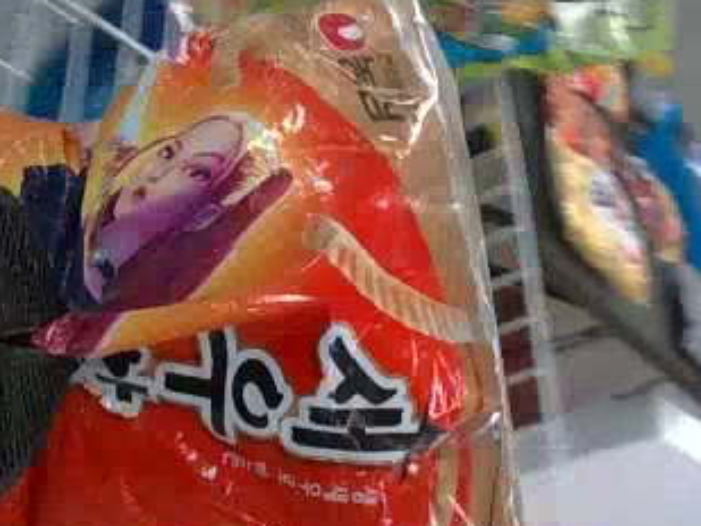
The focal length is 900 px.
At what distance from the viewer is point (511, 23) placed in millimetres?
459

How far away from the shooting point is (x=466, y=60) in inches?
18.41

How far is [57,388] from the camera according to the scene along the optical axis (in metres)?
0.161

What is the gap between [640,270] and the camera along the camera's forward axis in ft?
4.225

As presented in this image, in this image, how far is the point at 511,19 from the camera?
459 mm

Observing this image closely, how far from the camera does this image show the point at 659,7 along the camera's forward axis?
47.7 cm

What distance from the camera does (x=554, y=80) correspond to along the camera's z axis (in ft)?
4.536
